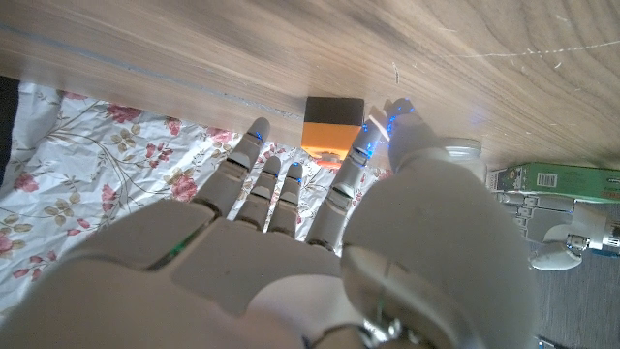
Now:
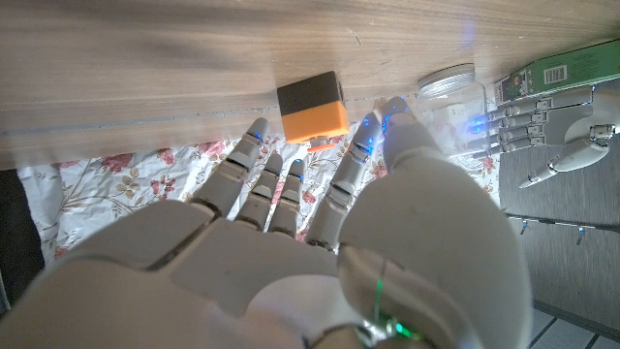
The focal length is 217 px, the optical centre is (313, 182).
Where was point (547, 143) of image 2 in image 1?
[528, 238]
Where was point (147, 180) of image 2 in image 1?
[145, 141]
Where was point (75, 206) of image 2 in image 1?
[61, 139]
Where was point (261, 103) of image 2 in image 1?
[286, 106]
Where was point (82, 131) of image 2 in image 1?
[109, 66]
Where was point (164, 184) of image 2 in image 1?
[160, 151]
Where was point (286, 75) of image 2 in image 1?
[322, 86]
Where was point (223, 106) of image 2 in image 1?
[252, 94]
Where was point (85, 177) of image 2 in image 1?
[85, 116]
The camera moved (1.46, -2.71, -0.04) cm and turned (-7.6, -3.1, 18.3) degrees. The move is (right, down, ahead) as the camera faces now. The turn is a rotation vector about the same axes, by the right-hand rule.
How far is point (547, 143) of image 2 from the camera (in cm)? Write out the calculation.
In image 1: (528, 238)
Lens distortion: small
With the camera's turn undone = (528, 238) rotated by (7.6, 3.1, -18.3) degrees = (554, 136)
Parallax in x = 554 - 547 = 7 px, too small to triangulate
Estimated depth ≈ 39.4 cm
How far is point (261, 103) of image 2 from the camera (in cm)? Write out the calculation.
In image 1: (286, 106)
Lens distortion: small, but non-square pixels can throw off triangulation
Estimated depth ≈ 31.4 cm
